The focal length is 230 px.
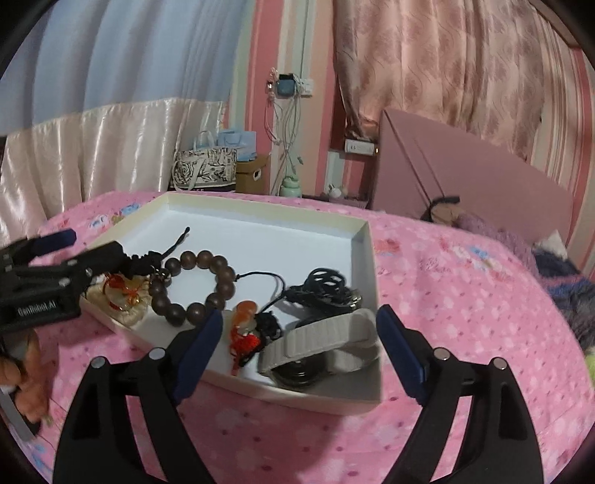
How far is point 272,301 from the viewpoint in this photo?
0.191 metres

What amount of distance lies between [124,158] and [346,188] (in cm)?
99.7

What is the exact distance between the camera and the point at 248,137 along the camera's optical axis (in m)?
1.022

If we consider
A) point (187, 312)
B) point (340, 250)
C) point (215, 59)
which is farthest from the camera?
point (215, 59)

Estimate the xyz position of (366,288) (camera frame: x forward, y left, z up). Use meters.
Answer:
(0.202, -0.063, -0.040)

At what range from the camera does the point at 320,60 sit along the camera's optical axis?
2.682 ft

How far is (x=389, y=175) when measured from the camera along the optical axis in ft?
3.120

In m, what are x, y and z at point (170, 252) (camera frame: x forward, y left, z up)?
(0.249, 0.156, -0.009)

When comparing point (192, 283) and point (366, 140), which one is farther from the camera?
point (366, 140)

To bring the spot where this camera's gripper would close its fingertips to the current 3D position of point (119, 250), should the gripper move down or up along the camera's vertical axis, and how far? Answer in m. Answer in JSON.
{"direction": "up", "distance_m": 0.033}

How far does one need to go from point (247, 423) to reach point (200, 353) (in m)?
0.075

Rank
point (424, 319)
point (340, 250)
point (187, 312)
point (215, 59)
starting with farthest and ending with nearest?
point (215, 59), point (340, 250), point (424, 319), point (187, 312)

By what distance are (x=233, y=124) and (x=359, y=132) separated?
63.2cm

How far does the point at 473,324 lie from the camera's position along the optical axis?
6.90 inches

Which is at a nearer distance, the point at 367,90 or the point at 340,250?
the point at 340,250

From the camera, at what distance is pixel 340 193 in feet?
3.590

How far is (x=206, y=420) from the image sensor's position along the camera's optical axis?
4.16 inches

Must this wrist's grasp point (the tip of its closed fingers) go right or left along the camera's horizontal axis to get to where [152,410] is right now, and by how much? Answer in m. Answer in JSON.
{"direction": "left", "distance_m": 0.042}

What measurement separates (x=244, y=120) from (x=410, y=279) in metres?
1.100

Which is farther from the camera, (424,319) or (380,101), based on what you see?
(380,101)

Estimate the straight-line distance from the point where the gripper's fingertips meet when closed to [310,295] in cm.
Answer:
3.4

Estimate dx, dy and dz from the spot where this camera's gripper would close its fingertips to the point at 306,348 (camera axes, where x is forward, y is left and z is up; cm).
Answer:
(-0.7, -0.4, -2.3)

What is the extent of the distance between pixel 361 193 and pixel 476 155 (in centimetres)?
70.1

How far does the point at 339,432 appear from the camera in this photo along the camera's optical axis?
0.352 feet

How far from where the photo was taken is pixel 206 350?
85mm

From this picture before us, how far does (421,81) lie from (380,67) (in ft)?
0.725

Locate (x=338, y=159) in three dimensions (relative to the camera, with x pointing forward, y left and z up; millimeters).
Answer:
(1070, -204, 424)
